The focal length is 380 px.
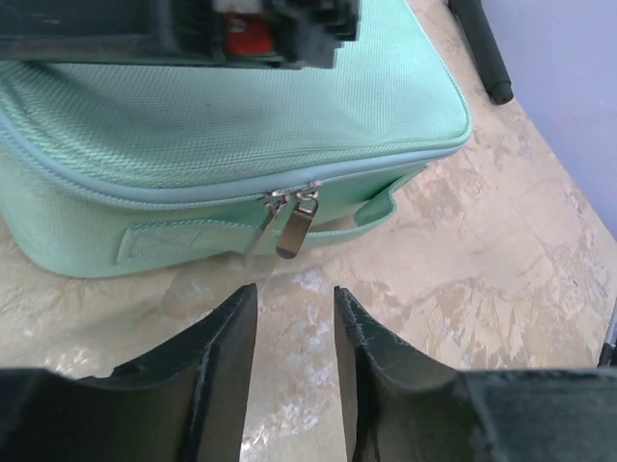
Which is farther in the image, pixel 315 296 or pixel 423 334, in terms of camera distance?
pixel 423 334

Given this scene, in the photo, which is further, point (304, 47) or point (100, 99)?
point (100, 99)

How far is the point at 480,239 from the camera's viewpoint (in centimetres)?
36.7

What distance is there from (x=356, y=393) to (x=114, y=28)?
0.086m

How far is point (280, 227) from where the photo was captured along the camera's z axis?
165 mm

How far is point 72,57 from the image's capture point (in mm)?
77

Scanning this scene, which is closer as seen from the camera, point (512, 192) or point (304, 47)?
point (304, 47)

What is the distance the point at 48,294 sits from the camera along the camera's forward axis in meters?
0.163

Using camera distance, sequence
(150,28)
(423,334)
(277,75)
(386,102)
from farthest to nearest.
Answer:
(423,334) > (386,102) > (277,75) > (150,28)

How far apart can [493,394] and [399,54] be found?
8.23 inches

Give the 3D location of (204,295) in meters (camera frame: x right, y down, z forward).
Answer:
(-0.059, 0.032, 0.200)

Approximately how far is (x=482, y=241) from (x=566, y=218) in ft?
0.727

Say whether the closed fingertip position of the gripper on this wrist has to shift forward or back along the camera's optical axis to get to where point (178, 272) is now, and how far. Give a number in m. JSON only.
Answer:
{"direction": "forward", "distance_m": 0.049}

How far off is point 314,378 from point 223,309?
0.388 ft

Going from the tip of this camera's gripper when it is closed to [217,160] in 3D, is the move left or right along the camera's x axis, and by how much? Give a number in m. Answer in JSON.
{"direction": "left", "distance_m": 0.024}

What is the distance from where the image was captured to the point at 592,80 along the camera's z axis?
53.5cm

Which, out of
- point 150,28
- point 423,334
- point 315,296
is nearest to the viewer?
point 150,28

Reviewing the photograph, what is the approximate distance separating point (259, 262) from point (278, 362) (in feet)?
0.192

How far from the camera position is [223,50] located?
0.073 m

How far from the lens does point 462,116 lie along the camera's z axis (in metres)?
0.208

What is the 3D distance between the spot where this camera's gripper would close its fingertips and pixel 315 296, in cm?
9.0

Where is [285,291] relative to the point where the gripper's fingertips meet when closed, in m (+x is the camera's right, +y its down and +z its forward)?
(-0.009, 0.010, 0.079)

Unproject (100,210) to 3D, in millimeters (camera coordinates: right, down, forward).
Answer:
(-68, -8, 118)

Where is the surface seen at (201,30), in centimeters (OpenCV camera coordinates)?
(-2.1, -3.7, 6.8)

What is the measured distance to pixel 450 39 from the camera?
546 mm

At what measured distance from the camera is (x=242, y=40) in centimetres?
7.0

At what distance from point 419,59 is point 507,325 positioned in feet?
0.800
